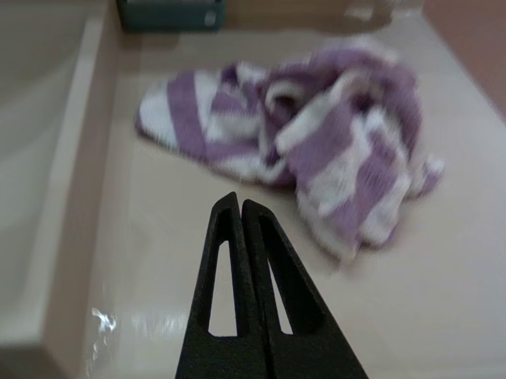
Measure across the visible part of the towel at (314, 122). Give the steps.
Physical size ~ 19.9 cm
Edge pixels: (226, 67), (426, 192)
Size in pixels = sqrt((426 - 226)**2 + (192 - 67)**2) = 236 px
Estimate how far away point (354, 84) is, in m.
0.258
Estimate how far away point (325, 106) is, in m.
0.254
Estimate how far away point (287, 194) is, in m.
0.315
